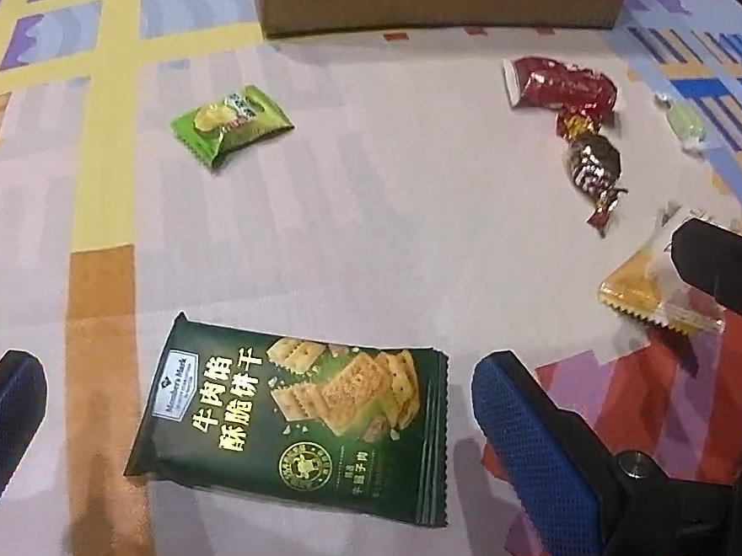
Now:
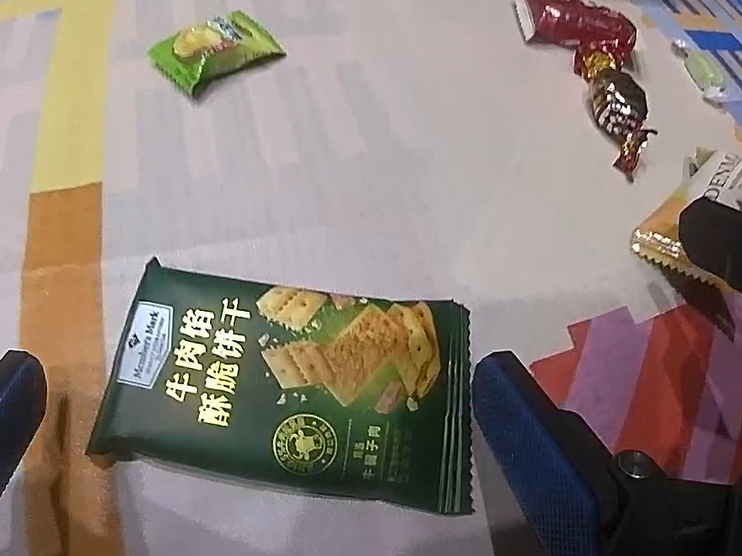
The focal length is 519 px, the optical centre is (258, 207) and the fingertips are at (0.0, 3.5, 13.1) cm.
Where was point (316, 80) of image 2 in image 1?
[320, 151]
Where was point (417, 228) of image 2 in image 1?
[405, 286]
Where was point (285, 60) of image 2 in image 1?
[293, 132]
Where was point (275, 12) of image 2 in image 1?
[284, 84]
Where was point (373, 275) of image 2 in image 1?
[364, 328]
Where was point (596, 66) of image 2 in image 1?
[575, 129]
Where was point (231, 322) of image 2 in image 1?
[246, 367]
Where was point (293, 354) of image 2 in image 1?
[296, 393]
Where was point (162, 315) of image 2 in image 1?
[189, 361]
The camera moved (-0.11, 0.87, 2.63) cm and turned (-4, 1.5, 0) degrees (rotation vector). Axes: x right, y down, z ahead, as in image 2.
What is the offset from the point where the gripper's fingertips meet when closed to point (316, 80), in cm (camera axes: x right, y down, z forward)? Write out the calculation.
In image 1: (320, 151)
Lens distortion: too large to triangulate
Depth by eye ≈ 18.2 cm
Right of the camera ≈ 2.1 cm
Down from the camera ≈ -4.6 cm
From the fingertips = (right, down, depth) − fingertips = (2.1, -4.6, 18.2) − (0.0, 3.5, 13.1) = (2.1, -8.1, 5.1) cm
Between the fingers? no
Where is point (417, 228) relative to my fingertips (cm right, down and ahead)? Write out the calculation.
In image 1: (405, 286)
Lens distortion: small
Corrected for the turn = (405, 286) rotated by (4, -1.5, 0) degrees = (389, 249)
Disparity in x = 389 − 417 = -28 px
Pixels from centre = 389 − 258 = 131 px
Depth = (focal length × move right − pixels from centre × move ahead) ÷ disparity = (519 × (-0.11) − 131 × 2.63) ÷ (-28) = (-57.09 − 344.53) ÷ (-28) = -401.62 ÷ (-28) = 14.3 cm
Right of the camera ≈ 4.6 cm
Down from the camera ≈ 0.6 cm
From the fingertips = (right, down, depth) − fingertips = (4.6, 0.6, 14.3) − (0.0, 3.5, 13.1) = (4.6, -2.9, 1.2) cm
Between the fingers? no
